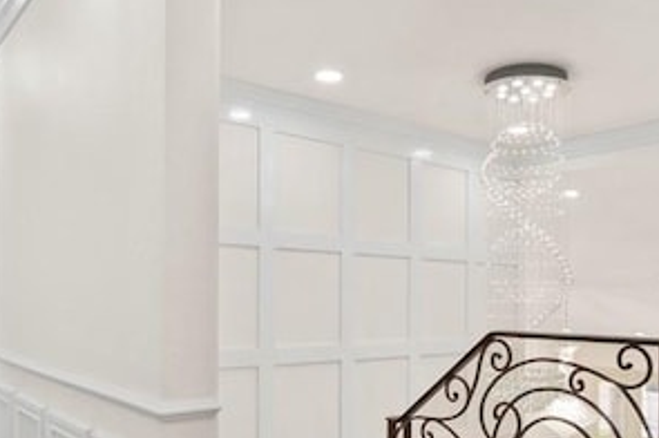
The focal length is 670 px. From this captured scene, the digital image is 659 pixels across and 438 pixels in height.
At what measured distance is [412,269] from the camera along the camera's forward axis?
4.80m

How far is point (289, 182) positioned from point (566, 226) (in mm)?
2540

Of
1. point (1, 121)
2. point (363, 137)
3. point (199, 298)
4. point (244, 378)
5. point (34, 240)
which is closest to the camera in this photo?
point (199, 298)

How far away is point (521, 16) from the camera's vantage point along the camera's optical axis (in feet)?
9.56

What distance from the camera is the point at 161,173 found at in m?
1.70

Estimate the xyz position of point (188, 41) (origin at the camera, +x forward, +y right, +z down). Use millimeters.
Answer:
(1746, -331, -424)

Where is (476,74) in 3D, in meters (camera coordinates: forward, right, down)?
(3.68, 0.82, -0.78)

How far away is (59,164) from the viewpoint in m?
2.51

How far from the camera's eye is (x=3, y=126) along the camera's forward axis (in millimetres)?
3276

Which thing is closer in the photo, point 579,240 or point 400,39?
point 400,39

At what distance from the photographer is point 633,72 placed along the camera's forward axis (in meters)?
3.53

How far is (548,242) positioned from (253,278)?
94.6 inches

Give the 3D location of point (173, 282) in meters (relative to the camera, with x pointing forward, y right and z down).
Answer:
(1.67, -0.37, 0.16)

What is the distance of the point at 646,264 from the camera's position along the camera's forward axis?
201 inches

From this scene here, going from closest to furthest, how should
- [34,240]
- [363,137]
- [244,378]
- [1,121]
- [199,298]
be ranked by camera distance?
[199,298], [34,240], [1,121], [244,378], [363,137]

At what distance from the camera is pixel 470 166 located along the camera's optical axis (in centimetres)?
523

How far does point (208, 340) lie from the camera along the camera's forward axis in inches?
67.4

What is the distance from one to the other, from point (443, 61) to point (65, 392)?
234cm

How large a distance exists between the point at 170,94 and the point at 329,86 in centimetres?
240

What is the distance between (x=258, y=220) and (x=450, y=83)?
4.53 feet

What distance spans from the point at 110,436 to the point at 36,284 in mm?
979

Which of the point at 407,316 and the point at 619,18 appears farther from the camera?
the point at 407,316

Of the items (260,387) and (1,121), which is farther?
(260,387)
